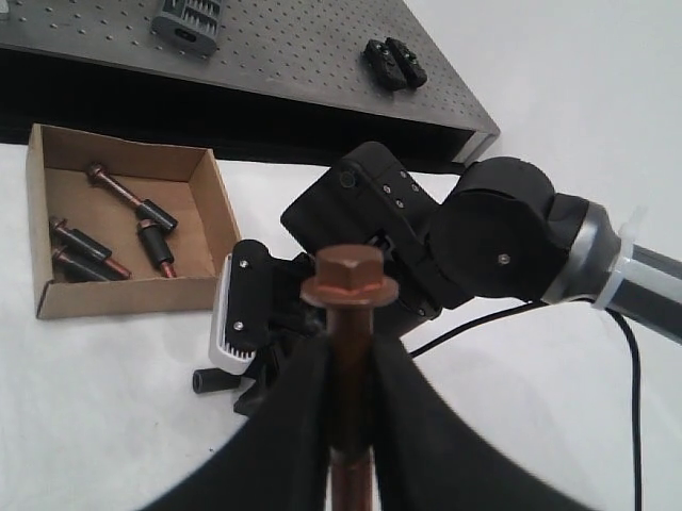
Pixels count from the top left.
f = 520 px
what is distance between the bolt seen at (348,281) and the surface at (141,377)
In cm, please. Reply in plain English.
The direct distance between the bolt seen at (348,281) and the surface at (141,377) works out to 33.9 cm.
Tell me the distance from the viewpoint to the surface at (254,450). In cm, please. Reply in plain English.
The camera is separated from the surface at (254,450) by 7.4 cm.
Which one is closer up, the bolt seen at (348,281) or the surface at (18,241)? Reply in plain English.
In this photo, of the bolt seen at (348,281) and the surface at (18,241), the one closer to the camera is the bolt seen at (348,281).
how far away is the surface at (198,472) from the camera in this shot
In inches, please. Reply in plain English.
The surface at (198,472) lies at roughly 2.7 in from the camera.
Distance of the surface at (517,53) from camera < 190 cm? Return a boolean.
True
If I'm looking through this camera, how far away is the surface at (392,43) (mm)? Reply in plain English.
The z-distance from the camera to the surface at (392,43) is 853 mm.
